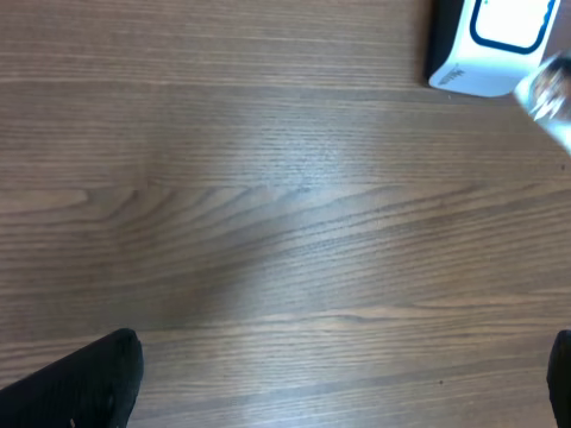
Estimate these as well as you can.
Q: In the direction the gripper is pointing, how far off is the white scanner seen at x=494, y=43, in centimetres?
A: 29.0
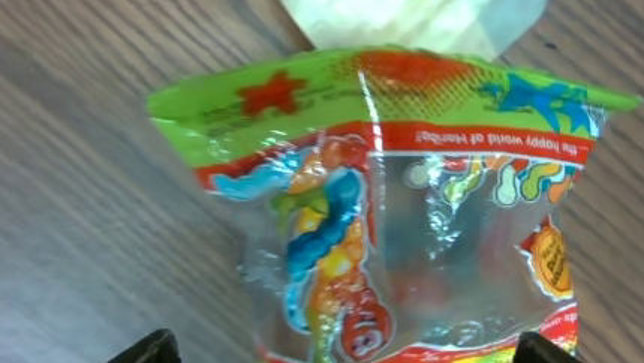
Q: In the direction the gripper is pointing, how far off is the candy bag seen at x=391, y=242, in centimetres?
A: 4.4
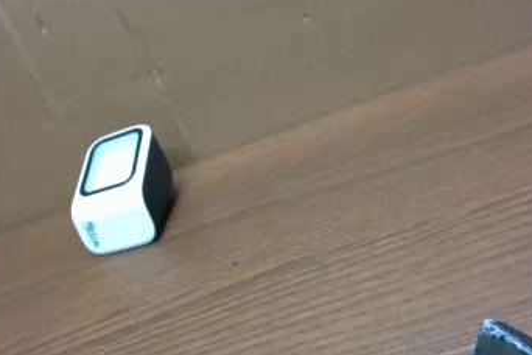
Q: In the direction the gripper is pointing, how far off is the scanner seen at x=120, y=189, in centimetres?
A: 38.8
